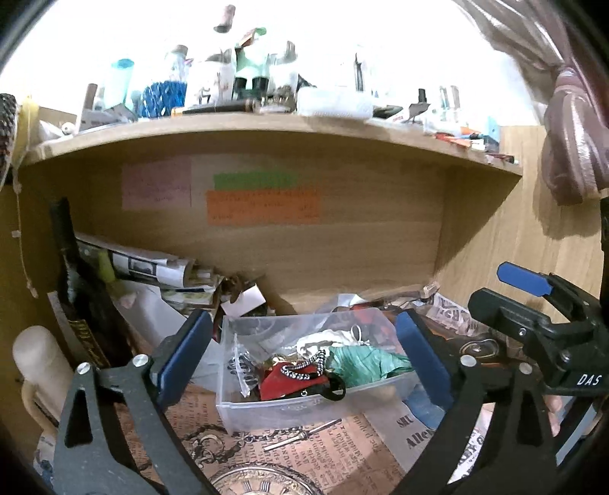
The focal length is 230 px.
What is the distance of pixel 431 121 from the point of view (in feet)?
0.856

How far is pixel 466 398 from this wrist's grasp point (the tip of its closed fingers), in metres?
0.099

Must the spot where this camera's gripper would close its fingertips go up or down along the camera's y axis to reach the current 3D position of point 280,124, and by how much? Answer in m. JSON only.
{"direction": "up", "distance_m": 0.136}

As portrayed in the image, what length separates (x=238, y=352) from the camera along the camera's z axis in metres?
0.244

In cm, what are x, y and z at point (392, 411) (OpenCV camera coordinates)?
(12.0, 22.5, 24.1)

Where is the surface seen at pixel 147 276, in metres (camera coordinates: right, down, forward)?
(-0.215, 0.042, 0.266)

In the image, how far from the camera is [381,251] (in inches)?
19.23

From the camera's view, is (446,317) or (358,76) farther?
(446,317)

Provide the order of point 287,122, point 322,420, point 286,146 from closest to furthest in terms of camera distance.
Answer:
point 287,122
point 322,420
point 286,146

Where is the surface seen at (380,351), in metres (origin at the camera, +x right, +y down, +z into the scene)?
(0.096, 0.131, 0.258)

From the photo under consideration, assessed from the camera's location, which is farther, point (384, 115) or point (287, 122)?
point (384, 115)

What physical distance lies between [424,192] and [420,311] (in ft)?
0.918

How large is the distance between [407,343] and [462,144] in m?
0.265

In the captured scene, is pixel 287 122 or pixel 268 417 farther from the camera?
pixel 268 417

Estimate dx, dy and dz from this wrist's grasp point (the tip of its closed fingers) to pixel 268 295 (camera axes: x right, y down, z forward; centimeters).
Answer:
(-7.0, 6.5, 32.9)

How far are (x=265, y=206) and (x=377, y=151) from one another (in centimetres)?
21.2

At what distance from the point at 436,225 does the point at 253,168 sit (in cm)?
43.4

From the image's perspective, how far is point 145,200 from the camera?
349 millimetres

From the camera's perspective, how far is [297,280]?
1.523ft

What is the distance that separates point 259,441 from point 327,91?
366 mm

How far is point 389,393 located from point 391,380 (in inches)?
1.18

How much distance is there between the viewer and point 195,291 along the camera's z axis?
1.044ft

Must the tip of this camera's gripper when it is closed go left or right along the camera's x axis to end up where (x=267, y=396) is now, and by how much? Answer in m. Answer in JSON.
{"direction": "left", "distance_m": 0.039}

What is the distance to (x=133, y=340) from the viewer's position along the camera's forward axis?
0.226 metres

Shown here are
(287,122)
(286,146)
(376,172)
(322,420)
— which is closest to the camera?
(287,122)

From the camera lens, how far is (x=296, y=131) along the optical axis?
0.185 metres

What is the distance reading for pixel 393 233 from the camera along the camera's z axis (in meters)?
0.483
